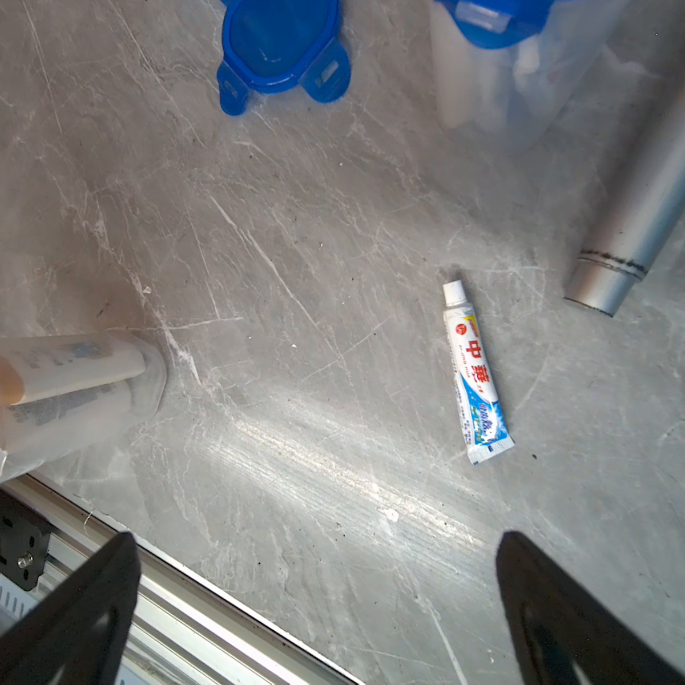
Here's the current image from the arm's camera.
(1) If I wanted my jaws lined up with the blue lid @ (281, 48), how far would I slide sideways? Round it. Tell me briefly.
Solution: About 3 centimetres left, I think.
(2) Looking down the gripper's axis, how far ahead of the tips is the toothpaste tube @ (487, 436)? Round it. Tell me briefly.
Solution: Roughly 12 centimetres ahead of the tips.
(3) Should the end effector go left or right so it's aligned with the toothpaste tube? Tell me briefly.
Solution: Right for the toothpaste tube.
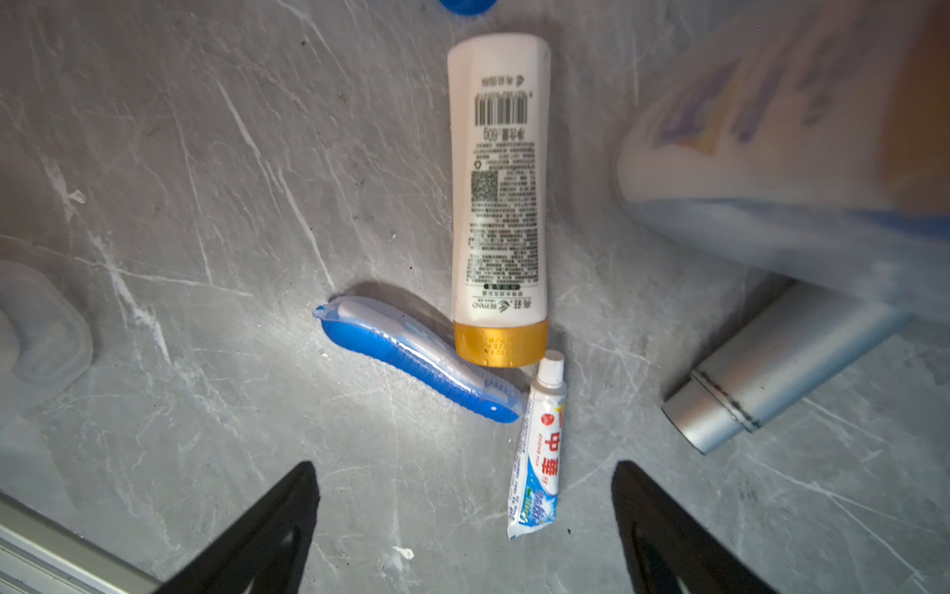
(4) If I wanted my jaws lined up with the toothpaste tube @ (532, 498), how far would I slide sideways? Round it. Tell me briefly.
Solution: About 4 centimetres right, I think.
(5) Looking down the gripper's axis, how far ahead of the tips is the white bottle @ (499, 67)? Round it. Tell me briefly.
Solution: Roughly 7 centimetres ahead of the tips.
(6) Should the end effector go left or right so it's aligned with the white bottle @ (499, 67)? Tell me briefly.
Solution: Right for the white bottle @ (499, 67).
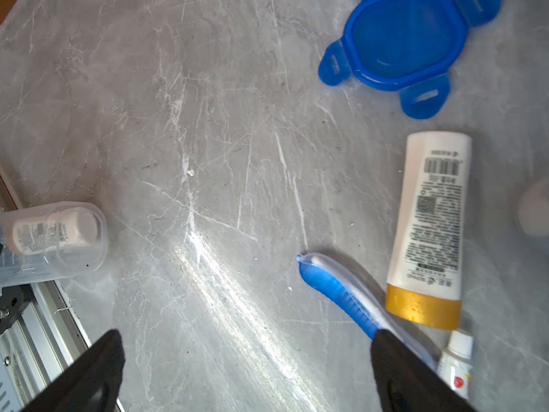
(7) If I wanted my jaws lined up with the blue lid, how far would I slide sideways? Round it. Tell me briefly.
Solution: About 12 centimetres right, I think.
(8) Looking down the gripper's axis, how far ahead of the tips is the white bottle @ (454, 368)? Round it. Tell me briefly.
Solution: Roughly 5 centimetres ahead of the tips.
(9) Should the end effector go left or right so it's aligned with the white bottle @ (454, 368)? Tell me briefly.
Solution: Right for the white bottle @ (454, 368).
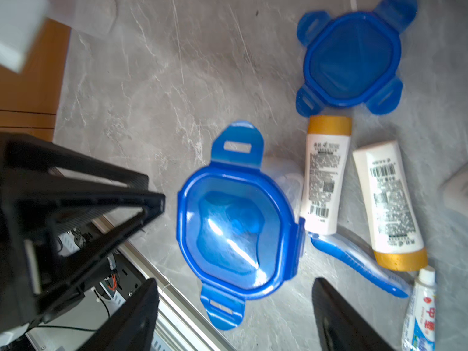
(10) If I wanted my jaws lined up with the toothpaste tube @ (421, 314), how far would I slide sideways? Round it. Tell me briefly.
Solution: About 19 centimetres right, I think.
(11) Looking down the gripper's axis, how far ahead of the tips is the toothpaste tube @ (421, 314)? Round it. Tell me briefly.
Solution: Roughly 6 centimetres ahead of the tips.
